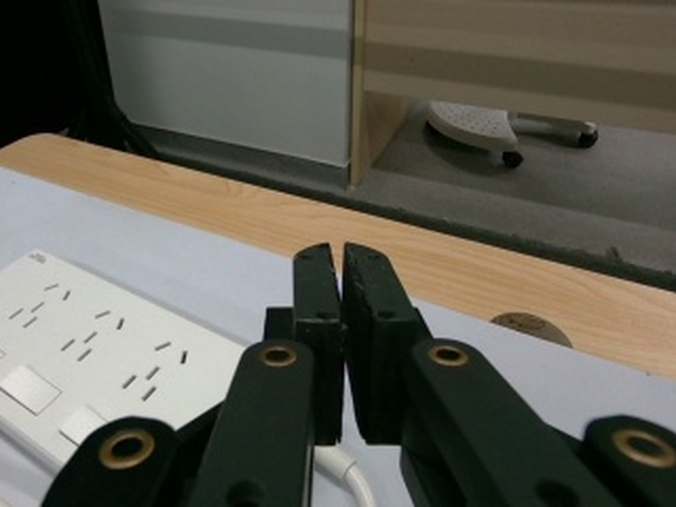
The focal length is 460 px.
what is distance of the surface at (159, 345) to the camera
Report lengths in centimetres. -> It's about 21.8cm away.
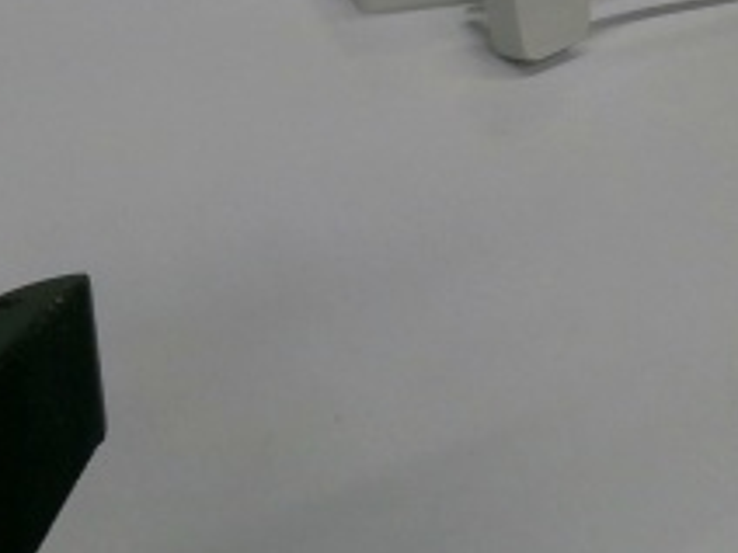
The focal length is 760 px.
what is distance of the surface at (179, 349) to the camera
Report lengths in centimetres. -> It's about 18.2cm away.
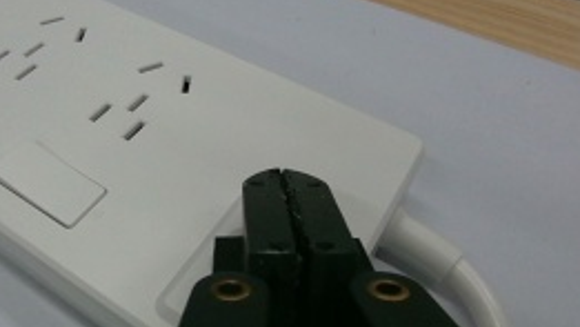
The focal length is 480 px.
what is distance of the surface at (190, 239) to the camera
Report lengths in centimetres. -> It's about 11.0cm away.
